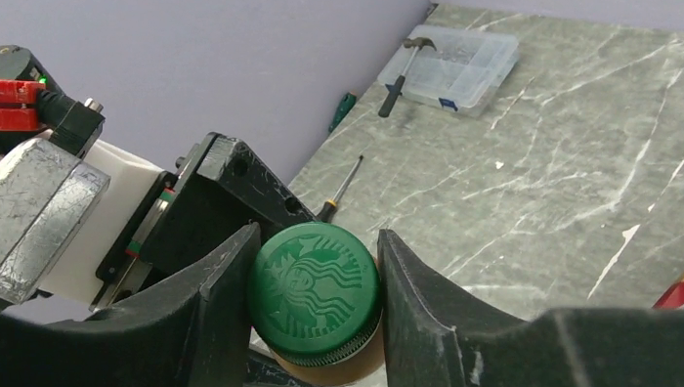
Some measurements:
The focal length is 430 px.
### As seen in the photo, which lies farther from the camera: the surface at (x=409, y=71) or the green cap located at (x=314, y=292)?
That would be the surface at (x=409, y=71).

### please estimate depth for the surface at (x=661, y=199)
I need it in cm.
The surface at (x=661, y=199) sits about 46.6 centimeters away.

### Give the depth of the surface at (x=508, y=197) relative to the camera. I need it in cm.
55.9 centimeters, roughly.

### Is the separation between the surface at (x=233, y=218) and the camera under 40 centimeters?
yes

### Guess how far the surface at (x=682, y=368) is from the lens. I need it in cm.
Close to 3.1 centimeters.

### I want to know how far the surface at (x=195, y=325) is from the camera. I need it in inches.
Somewhere near 3.2 inches.

